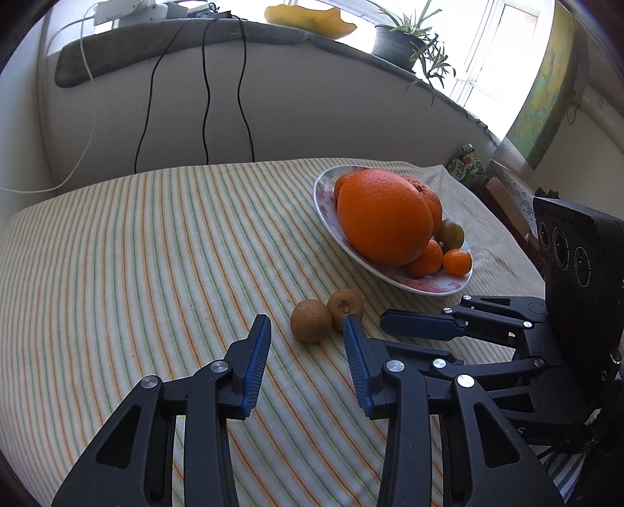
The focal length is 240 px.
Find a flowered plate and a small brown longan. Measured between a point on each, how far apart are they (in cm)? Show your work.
Flowered plate: at (438, 284), depth ≈ 18.0 cm
Small brown longan: at (311, 319), depth ≈ 13.7 cm
Gap across the image ≈ 11.0 cm
Depth gap = 18.0 − 13.7 = 4.3 cm
Straight-line distance = √(gap across the image² + depth gap²) = √(11.0² + 4.3²) = 11.8 cm
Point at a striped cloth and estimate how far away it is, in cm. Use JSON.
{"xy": [128, 279], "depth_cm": 13.6}
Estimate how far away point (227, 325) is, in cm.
14.0
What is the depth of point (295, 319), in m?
0.14
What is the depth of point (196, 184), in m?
0.22
